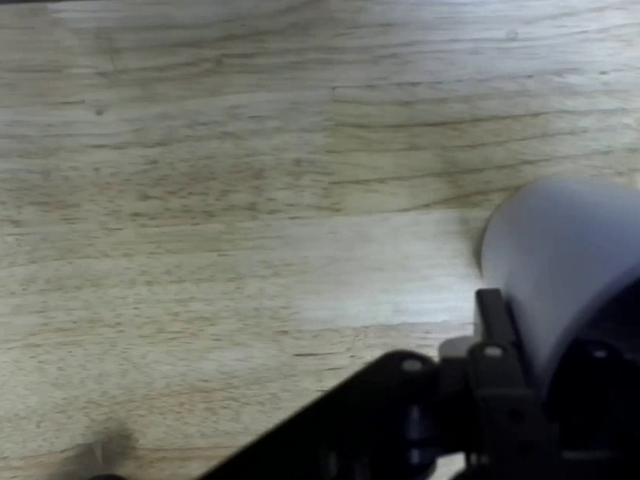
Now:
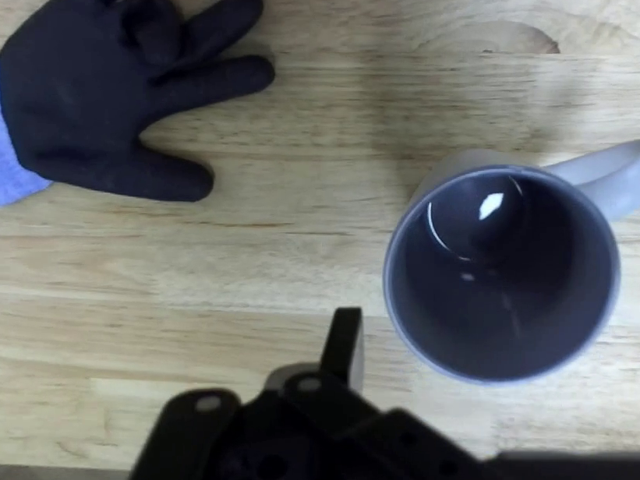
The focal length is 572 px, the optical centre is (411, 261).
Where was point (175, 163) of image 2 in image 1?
out of view
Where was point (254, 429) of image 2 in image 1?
on the gripper
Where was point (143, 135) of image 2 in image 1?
out of view
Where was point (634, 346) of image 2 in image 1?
out of view
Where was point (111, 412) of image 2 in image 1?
out of view
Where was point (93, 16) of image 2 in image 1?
out of view
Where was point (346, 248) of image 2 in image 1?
out of view
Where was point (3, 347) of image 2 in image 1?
out of view
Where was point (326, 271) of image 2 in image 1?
out of view
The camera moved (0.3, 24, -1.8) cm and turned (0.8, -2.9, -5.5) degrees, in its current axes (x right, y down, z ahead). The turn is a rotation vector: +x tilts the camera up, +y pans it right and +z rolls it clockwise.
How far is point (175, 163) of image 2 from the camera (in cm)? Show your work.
Match in image 1: out of view, so can't triangulate
Depth by eye ≈ 31.7 cm
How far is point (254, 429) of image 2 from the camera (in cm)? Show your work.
Match in image 1: it moves with the camera, so can't triangulate
Depth by eye ≈ 11.1 cm
